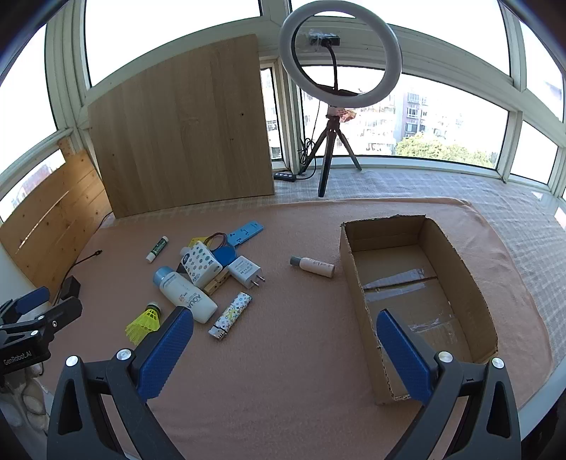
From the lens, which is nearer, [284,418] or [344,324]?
[284,418]

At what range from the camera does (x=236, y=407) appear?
0.677ft

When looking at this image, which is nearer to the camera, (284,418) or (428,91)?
(284,418)

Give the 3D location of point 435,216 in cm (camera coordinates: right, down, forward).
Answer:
(34.7, -6.6, 40.9)

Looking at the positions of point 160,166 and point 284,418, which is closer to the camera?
point 284,418

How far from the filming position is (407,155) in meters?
0.602

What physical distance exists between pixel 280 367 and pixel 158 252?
352mm

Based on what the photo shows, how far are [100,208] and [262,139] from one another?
0.633 metres

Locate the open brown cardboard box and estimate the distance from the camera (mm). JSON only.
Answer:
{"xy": [456, 269], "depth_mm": 251}

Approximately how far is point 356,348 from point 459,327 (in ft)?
0.542

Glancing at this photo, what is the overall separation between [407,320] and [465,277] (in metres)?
0.109

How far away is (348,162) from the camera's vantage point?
602 millimetres

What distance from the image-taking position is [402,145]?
0.582 metres

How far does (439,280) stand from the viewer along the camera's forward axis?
289 millimetres

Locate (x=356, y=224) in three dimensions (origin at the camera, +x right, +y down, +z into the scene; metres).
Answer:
(0.112, -0.033, 0.325)

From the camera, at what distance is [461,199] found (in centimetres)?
45.7

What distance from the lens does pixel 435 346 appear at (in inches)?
8.52

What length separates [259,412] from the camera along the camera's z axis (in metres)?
0.201
